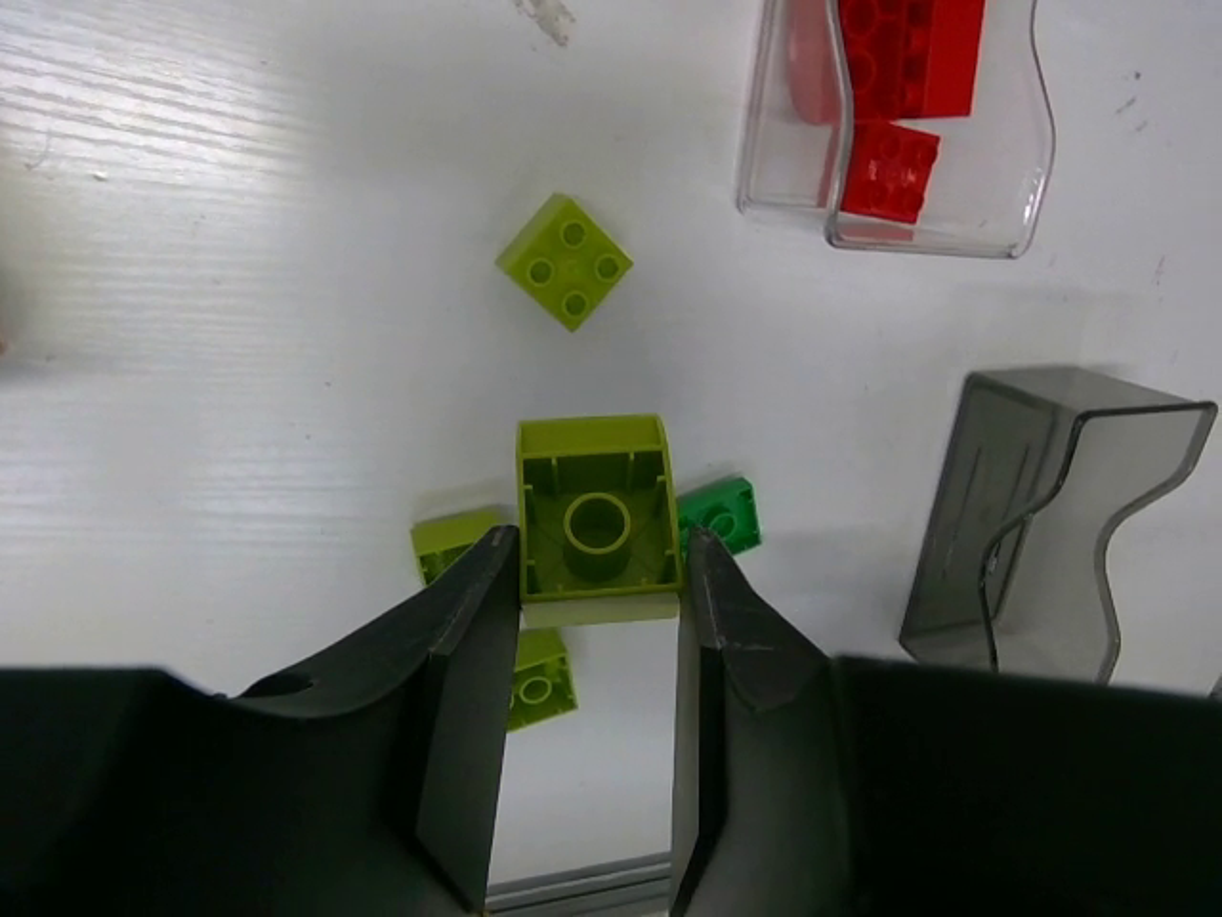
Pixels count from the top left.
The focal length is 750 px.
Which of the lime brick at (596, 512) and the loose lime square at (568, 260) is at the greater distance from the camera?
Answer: the loose lime square
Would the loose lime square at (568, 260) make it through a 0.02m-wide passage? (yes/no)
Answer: no
